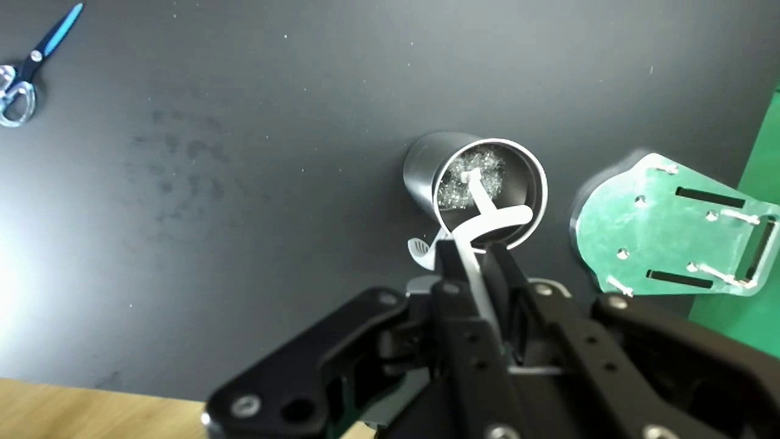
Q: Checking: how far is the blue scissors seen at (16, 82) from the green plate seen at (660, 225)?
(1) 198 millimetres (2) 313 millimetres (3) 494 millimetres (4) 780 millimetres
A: 4
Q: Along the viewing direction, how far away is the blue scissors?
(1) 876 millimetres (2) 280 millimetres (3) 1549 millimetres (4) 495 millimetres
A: 4
